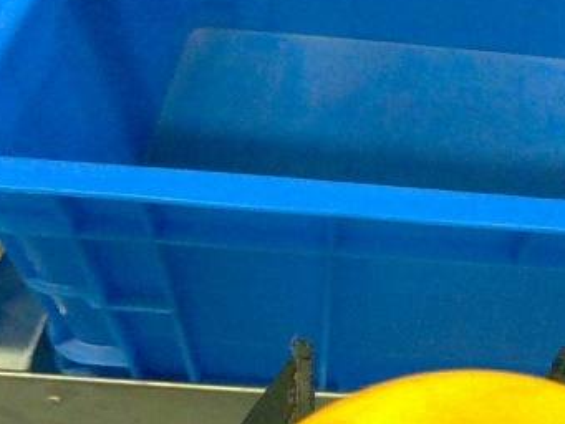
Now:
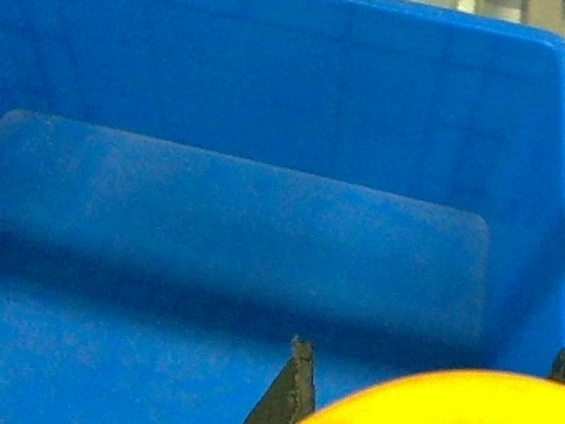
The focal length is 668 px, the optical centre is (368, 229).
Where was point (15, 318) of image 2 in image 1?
hidden
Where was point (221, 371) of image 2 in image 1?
hidden
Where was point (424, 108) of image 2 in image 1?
out of view
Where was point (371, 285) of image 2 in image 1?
out of view
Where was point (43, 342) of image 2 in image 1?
hidden
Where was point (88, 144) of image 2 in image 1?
[283, 53]
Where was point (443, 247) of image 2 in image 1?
out of view
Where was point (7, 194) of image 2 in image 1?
[232, 106]
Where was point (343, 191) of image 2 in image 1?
[533, 65]
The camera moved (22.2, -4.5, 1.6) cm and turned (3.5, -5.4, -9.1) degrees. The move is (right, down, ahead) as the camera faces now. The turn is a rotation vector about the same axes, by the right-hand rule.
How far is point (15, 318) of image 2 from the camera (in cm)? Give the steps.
Match in image 1: hidden, so can't triangulate
Depth by eye ~ 42.3 cm
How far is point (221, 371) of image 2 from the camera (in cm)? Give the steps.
Match in image 1: hidden, so can't triangulate
Depth by eye ~ 41.5 cm
